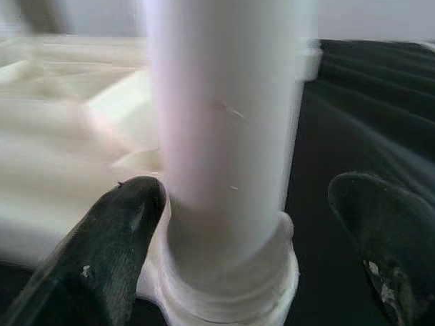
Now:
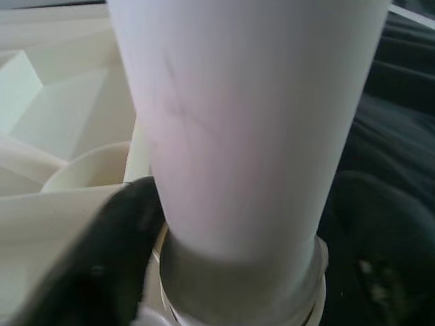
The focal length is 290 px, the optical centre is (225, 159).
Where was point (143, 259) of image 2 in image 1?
on the gripper
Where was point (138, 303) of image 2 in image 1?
on the gripper
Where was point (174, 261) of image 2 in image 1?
on the gripper
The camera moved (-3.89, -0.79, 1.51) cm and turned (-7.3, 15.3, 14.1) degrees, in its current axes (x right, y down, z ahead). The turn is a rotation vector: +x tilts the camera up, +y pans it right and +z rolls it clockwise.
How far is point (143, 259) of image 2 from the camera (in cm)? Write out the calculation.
In image 1: it moves with the camera, so can't triangulate
Depth by eye ≈ 6.8 cm
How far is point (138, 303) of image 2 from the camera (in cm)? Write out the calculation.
In image 1: it moves with the camera, so can't triangulate
Depth by eye ≈ 6.5 cm
